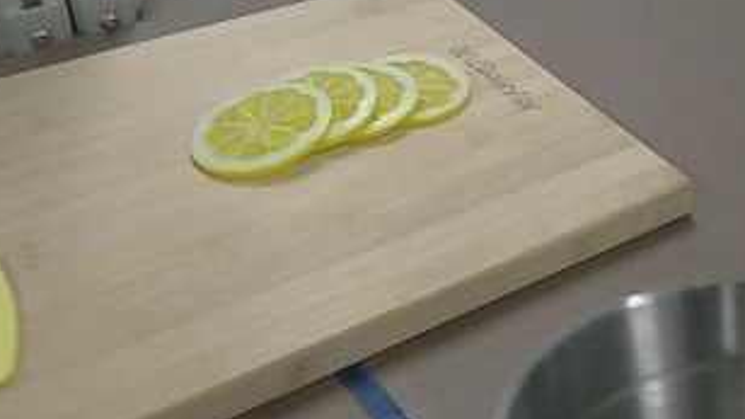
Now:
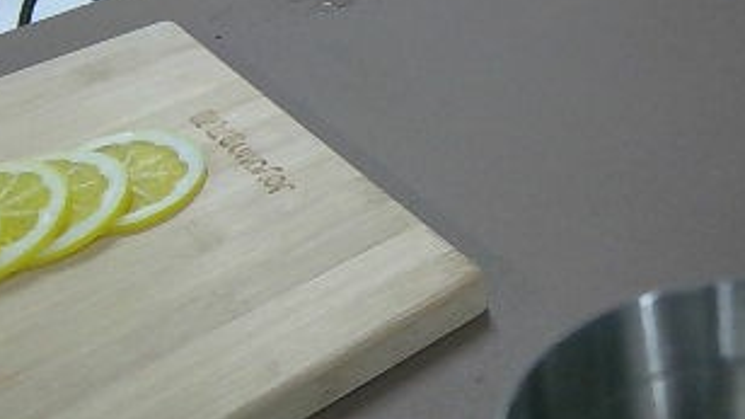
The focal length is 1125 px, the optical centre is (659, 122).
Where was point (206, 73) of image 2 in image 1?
[457, 17]
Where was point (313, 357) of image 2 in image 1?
[572, 224]
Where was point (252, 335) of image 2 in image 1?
[525, 205]
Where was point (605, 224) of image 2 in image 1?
out of view
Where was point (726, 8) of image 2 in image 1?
out of view
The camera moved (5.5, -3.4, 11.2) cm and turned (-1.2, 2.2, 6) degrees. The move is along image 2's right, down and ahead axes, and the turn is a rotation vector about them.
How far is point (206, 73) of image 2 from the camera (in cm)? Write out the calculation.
In image 1: (457, 17)
Lens distortion: small
With the camera's turn undone = (457, 17) rotated by (1.2, -2.2, -6) degrees = (400, 17)
Disparity in x = 400 - 206 = 194 px
Pixels from centre = 400 - 659 = -259 px
Depth = (focal length * move right - pixels from centre * move ahead) / disparity = (1125 * 5.5 - (-259) * 11.2) / 194 = (6187.5 - (-2900.8)) / 194 = 9088.3 / 194 = 46.8 cm
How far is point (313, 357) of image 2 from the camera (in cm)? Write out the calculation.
In image 1: (572, 224)
Lens distortion: small
With the camera's turn undone = (572, 224) rotated by (1.2, -2.2, -6) degrees = (539, 211)
Disparity in x = 539 - 313 = 226 px
Pixels from centre = 539 - 659 = -120 px
Depth = (focal length * move right - pixels from centre * move ahead) / disparity = (1125 * 5.5 - (-120) * 11.2) / 226 = (6187.5 - (-1344)) / 226 = 7531.5 / 226 = 33.3 cm
